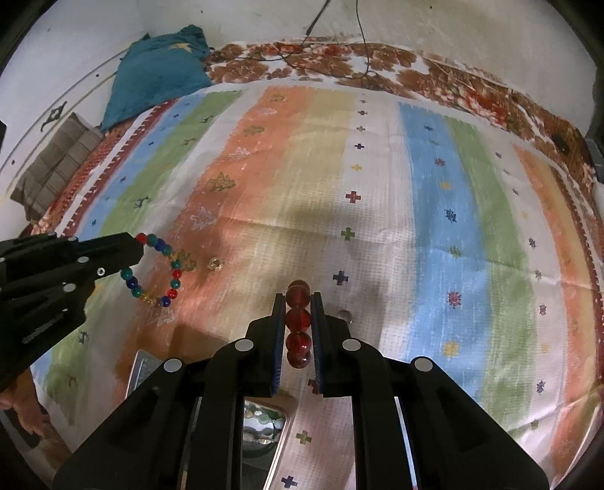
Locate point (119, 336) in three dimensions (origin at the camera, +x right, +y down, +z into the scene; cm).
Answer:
(-23.1, 11.4, 21.1)

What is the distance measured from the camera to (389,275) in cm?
24.2

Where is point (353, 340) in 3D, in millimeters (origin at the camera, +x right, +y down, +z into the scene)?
(20, 36, 81)

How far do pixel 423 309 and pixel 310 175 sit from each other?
0.761ft

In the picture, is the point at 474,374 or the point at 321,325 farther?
the point at 474,374

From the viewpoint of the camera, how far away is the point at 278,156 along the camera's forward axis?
0.347 metres

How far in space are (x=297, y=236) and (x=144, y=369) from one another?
224 mm

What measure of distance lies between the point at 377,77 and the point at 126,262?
0.694 m

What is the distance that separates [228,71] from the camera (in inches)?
22.26

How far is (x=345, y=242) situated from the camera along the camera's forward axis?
0.876ft

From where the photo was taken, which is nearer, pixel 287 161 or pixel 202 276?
pixel 202 276

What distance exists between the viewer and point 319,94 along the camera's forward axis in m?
0.450

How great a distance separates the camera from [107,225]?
309 mm

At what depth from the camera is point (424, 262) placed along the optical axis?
0.245m

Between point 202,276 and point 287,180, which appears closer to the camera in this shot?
point 202,276

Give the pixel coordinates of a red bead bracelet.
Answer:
(298, 320)

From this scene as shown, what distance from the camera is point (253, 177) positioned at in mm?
330

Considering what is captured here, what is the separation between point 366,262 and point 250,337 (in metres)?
0.191
